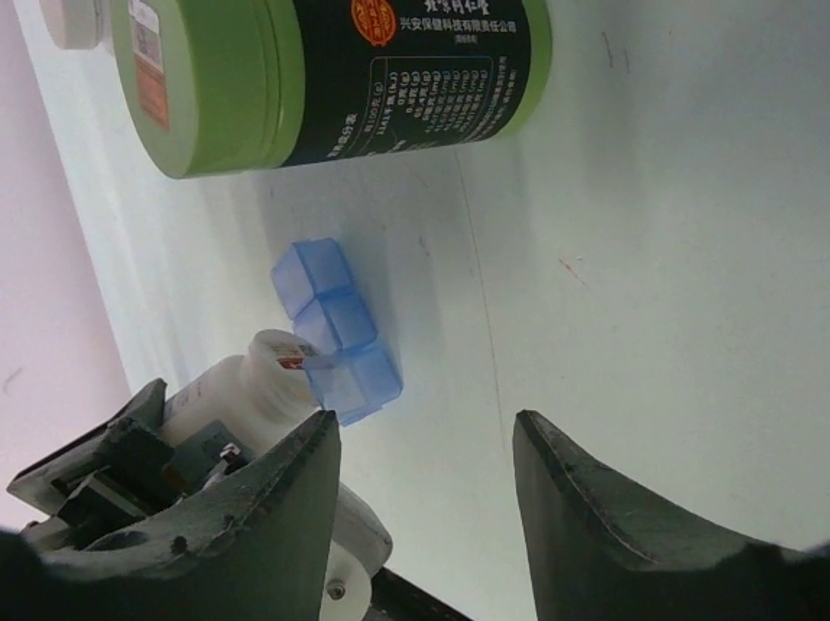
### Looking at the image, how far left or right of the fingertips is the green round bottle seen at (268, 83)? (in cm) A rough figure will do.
Left by 3 cm

